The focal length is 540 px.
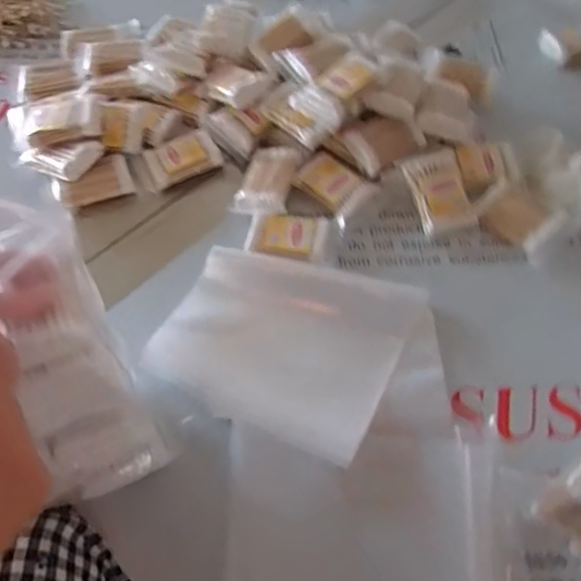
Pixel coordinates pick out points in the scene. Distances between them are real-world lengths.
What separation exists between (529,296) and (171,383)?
1.096 ft

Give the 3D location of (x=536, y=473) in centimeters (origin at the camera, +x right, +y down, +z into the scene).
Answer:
(18.9, 14.1, 41.8)

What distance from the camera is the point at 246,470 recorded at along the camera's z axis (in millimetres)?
420

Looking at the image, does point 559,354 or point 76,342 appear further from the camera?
point 559,354

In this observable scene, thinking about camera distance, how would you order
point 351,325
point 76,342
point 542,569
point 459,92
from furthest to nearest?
point 459,92 > point 351,325 > point 542,569 > point 76,342

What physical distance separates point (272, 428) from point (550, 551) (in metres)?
0.223

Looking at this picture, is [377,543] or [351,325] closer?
[377,543]

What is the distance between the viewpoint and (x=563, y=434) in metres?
0.440

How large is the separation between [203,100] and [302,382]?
343mm

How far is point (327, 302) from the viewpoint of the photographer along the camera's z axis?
479 mm

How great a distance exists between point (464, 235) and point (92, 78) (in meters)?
0.450

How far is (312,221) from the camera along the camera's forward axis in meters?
0.527

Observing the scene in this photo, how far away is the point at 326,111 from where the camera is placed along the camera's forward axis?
1.764 ft

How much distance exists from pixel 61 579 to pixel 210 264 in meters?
0.270

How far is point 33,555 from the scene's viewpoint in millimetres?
352

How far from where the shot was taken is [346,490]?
423mm

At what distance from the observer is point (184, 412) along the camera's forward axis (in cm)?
43.7

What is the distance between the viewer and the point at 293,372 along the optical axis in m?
0.454

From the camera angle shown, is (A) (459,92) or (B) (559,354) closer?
(B) (559,354)

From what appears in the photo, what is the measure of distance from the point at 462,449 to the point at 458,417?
27 millimetres

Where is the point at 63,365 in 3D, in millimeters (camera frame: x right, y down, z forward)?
(-120, 40, 286)

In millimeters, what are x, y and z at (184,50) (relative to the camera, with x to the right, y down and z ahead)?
(-115, -262, 591)

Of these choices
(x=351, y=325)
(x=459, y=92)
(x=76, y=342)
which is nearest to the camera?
(x=76, y=342)
